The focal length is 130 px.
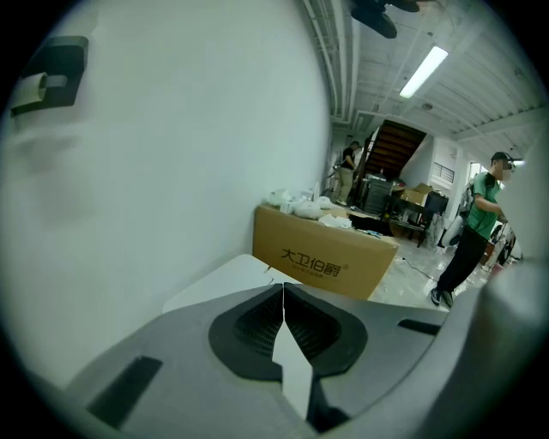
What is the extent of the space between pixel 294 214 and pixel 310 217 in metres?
0.086

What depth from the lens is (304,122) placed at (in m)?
1.127

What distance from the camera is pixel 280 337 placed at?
10.74 inches

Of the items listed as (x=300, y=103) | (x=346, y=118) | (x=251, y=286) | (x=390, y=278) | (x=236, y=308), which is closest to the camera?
(x=236, y=308)

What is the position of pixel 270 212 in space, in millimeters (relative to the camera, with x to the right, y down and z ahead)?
(-42, -46, 724)

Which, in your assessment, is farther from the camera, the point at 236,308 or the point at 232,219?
the point at 232,219

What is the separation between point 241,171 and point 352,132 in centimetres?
483.4

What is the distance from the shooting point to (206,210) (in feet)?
1.506

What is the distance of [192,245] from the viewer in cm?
43.5

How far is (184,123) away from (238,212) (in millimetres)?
441

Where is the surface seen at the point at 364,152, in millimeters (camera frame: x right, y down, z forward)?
(2935, -2311, 3619)

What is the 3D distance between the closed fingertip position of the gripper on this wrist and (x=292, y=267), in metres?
0.683

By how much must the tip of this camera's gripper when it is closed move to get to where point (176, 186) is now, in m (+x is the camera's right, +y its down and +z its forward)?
(-0.312, -0.155, 0.214)

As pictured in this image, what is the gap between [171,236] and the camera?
350mm

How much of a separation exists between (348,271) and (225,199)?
0.709 m

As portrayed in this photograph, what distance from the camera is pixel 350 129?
331.7 centimetres

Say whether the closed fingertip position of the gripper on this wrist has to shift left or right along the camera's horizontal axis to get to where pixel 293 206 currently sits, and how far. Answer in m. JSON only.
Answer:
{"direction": "right", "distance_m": 0.079}

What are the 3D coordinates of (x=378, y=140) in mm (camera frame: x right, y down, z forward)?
(2896, -2316, 2831)

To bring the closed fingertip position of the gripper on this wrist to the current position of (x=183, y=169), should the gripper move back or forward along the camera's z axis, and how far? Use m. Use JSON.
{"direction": "forward", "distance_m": 0.216}

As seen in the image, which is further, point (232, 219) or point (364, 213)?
point (364, 213)

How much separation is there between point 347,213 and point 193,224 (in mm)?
1051

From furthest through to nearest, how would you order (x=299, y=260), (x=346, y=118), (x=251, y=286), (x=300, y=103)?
(x=346, y=118) → (x=300, y=103) → (x=299, y=260) → (x=251, y=286)

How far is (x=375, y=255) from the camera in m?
0.542

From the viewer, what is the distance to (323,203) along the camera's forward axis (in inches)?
39.38

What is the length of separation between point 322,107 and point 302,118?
1.143 m

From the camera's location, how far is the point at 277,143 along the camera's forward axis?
795 mm

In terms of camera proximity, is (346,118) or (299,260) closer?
(299,260)
